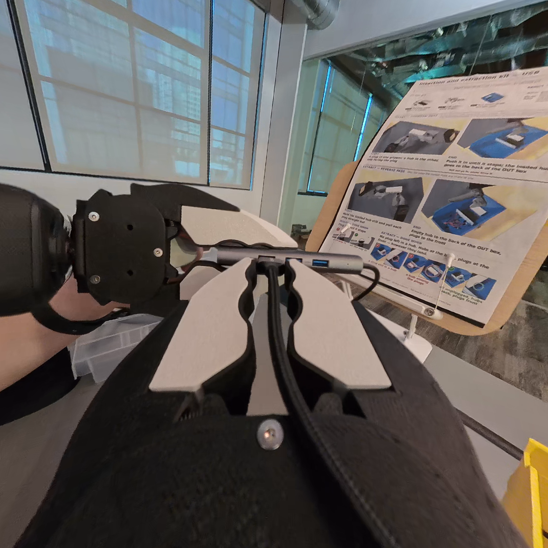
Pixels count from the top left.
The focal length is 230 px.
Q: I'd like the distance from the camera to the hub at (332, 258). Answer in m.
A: Maybe 0.173 m.
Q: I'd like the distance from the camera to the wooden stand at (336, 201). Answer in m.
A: Maybe 0.484 m.
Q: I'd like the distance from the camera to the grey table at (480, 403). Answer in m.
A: Maybe 0.374 m.
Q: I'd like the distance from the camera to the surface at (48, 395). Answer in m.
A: Maybe 0.280 m.
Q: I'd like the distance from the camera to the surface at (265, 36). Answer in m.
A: Maybe 2.819 m.
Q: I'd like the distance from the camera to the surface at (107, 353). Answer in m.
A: Maybe 0.300 m.
